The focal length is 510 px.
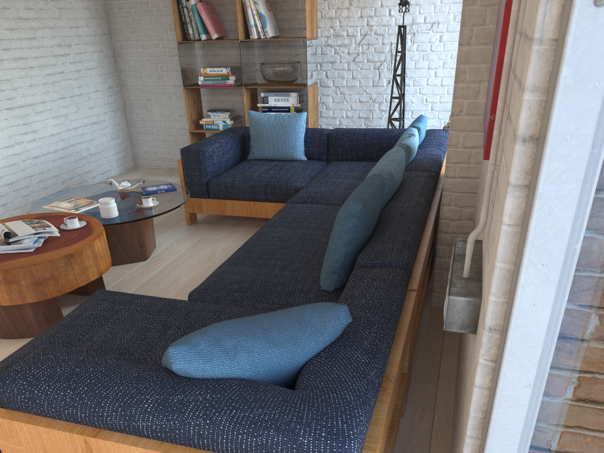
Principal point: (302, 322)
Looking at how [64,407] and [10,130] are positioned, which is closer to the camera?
[64,407]

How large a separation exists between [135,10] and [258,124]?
2272 mm

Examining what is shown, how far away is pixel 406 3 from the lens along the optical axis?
4319mm

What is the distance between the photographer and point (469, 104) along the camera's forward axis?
243 cm

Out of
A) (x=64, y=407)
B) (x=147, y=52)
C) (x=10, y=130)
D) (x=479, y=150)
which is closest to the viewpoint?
(x=64, y=407)

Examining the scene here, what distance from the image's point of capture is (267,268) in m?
2.47

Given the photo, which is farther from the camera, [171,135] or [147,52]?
[171,135]

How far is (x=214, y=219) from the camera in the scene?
4.47 m

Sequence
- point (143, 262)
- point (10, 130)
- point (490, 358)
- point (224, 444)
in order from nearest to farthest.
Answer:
1. point (490, 358)
2. point (224, 444)
3. point (143, 262)
4. point (10, 130)

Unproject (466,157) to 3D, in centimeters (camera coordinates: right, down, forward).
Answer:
(82, -81, 255)

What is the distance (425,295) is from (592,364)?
7.27 ft

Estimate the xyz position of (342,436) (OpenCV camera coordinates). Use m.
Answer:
(0.09, 0.26, 1.16)

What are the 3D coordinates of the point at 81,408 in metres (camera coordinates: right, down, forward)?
(-0.57, 0.22, 1.33)

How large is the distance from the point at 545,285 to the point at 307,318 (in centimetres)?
73

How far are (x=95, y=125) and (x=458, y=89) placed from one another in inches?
172

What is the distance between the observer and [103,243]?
2.92 metres

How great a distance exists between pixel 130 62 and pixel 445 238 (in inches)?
181

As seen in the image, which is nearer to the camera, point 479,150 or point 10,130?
point 479,150

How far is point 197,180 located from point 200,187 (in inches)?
2.5

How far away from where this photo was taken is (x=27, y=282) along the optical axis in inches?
102

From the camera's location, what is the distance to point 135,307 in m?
2.19

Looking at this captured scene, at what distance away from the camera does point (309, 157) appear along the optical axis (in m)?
4.55

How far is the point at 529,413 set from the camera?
3.21 ft
